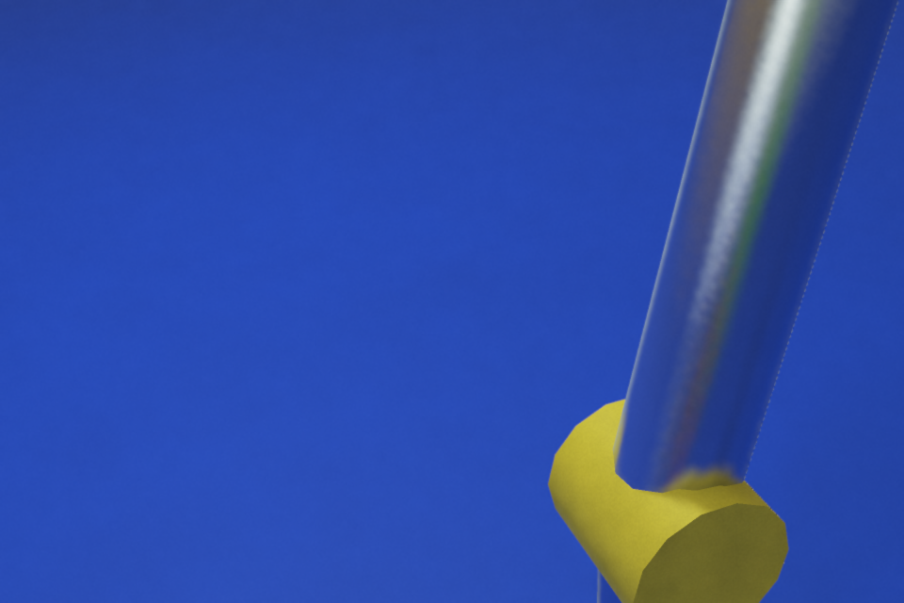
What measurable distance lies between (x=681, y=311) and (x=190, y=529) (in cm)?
34.2

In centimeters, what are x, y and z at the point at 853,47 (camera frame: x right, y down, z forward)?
(10.5, -6.6, 30.6)

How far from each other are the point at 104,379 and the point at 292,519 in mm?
188

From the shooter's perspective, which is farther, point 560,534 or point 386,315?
point 386,315

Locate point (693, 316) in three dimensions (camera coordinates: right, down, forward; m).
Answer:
(0.071, 0.004, 0.346)

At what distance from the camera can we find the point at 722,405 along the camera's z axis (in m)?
0.354

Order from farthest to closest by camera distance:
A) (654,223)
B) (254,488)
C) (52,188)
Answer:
(52,188)
(654,223)
(254,488)

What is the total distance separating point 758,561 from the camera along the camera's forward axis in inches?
14.99

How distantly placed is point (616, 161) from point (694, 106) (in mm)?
130

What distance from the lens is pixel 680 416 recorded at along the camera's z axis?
1.178 ft

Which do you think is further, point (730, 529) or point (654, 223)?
point (654, 223)

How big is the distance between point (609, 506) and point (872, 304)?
42.3 centimetres

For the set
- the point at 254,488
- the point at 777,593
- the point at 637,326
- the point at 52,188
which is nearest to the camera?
the point at 777,593

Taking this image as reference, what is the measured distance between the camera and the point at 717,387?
35.2cm

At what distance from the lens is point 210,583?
566 mm

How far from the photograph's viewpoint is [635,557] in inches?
14.40

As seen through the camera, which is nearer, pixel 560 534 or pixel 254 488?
pixel 560 534

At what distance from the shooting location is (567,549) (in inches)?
22.52

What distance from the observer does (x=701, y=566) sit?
37.1 cm

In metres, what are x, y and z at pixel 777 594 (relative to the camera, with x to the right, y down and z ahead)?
(0.150, 0.135, 0.540)

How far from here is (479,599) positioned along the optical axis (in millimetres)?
548

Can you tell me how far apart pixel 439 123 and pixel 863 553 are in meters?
0.580

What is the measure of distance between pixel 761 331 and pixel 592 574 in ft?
0.808
